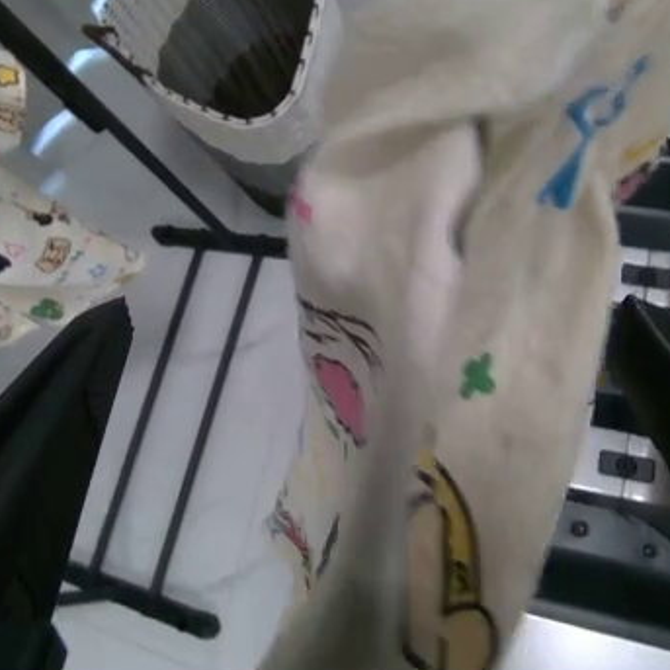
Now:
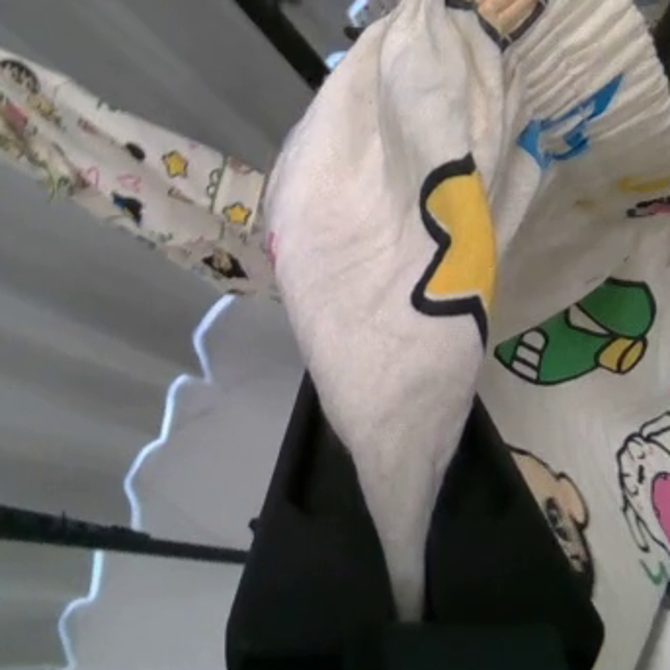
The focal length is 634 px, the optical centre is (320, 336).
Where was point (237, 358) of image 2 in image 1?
[2, 383]
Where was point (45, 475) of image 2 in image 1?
out of view
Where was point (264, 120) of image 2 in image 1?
hidden
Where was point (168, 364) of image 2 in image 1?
out of view
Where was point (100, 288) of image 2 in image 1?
out of view
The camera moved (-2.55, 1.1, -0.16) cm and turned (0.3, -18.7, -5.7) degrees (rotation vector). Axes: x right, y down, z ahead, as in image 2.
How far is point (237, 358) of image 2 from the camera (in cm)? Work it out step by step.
Same point in image 1: (2, 383)
Lens distortion: small
Without the rotation = (2, 383) rotated by (-0.3, 18.7, 5.7) degrees = (228, 363)
Disparity in x = 228 - 237 = -9 px, too small to triangulate
Depth: about 155.8 cm
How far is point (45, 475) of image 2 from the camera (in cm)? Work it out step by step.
Same point in image 1: out of view, so can't triangulate
Depth: about 138.2 cm
